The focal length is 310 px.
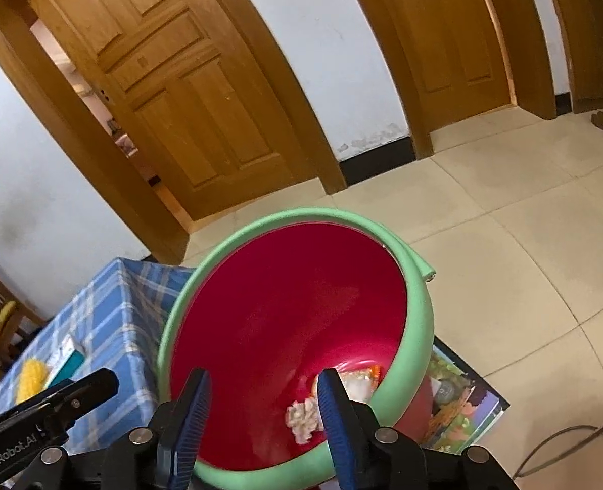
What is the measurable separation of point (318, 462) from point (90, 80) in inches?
70.02

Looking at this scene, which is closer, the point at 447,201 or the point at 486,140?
the point at 447,201

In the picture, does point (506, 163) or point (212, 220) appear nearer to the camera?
point (506, 163)

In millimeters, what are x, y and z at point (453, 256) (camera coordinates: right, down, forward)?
(457, 20, 865)

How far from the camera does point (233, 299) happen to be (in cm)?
33.0

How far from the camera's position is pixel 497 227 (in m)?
0.870

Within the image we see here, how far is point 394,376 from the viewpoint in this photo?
0.479 ft

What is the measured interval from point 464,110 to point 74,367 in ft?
6.100

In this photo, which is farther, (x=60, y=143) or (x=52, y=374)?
(x=60, y=143)

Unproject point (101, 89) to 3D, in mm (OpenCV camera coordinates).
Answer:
(-967, -846, 1214)

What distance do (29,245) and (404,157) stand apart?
1.959 metres

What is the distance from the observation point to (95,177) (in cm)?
114.2

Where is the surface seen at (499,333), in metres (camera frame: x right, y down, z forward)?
(0.490, 0.190, 0.630)

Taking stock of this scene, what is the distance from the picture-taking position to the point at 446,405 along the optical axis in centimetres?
33.8

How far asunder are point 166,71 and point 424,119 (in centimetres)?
115.7

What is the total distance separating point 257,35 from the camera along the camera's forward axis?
945 millimetres

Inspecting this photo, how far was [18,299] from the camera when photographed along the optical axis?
1404 millimetres

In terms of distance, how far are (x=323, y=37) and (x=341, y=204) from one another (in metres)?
0.689

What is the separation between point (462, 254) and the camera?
2.810 feet

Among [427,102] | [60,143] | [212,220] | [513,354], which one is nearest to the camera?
[513,354]

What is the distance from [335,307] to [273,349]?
0.095 m

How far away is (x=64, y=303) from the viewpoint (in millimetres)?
1519

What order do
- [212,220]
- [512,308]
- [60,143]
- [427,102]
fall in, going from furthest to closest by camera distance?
1. [212,220]
2. [427,102]
3. [60,143]
4. [512,308]
